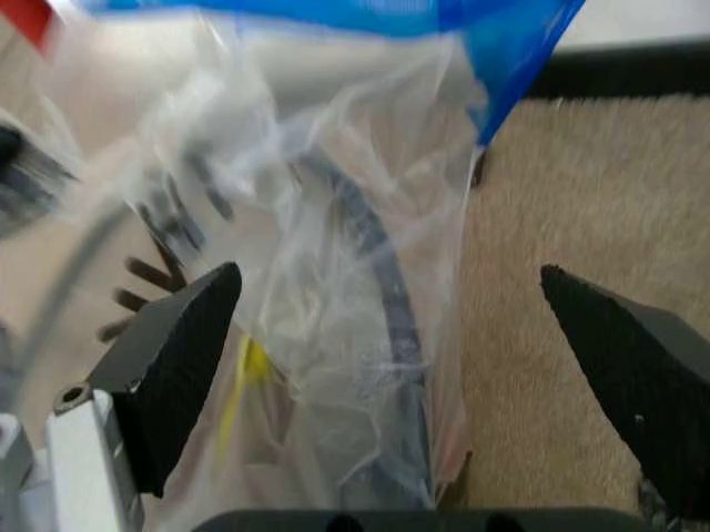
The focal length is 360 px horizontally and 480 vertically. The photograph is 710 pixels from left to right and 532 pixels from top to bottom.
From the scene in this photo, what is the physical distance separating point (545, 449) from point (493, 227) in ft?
0.578

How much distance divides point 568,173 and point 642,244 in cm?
8.8

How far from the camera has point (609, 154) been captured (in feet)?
1.218

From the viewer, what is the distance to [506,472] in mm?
315

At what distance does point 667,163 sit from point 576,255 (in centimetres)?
10.8

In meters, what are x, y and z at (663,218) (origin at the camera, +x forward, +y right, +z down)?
(0.330, 0.290, -0.035)

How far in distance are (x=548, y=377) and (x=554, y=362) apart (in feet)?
0.038

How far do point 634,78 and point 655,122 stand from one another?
1.57 inches

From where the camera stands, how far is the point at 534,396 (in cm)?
32.6

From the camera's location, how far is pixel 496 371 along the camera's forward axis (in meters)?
0.347

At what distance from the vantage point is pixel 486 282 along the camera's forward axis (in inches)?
15.02

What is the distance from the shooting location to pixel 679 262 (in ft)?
1.031

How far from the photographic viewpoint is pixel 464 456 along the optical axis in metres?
0.332

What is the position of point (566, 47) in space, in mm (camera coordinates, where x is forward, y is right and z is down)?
(372, 224, -173)

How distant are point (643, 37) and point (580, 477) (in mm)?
308

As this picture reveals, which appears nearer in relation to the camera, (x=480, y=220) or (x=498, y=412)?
(x=498, y=412)

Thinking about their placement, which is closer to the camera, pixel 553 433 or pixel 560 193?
pixel 553 433

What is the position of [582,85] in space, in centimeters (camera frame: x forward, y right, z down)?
(39.0, 25.3, -15.0)

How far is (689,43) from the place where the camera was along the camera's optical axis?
0.326 meters

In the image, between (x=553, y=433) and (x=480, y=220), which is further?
(x=480, y=220)

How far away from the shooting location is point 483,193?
418 mm
